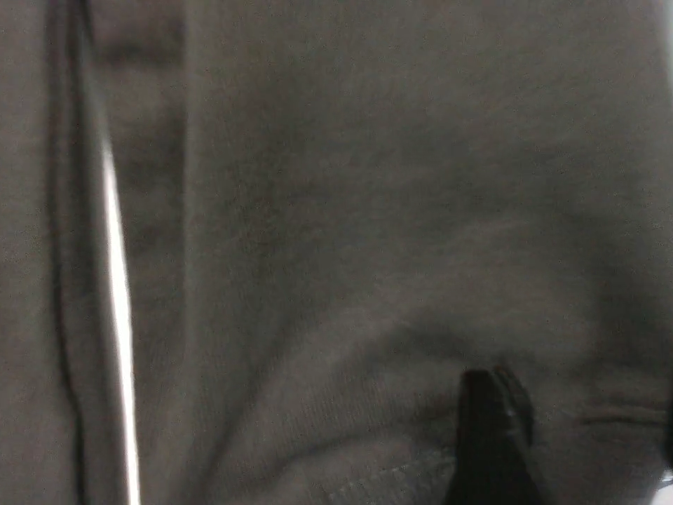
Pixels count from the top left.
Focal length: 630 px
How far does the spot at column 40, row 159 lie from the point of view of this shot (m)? 0.147 m.
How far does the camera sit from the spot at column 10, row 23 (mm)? 141 mm.
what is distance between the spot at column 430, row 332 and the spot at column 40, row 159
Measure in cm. 9.7 cm.
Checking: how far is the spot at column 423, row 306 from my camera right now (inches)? 5.5 in.
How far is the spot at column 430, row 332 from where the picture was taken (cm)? 14.0 cm.
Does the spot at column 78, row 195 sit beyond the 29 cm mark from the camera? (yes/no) No.
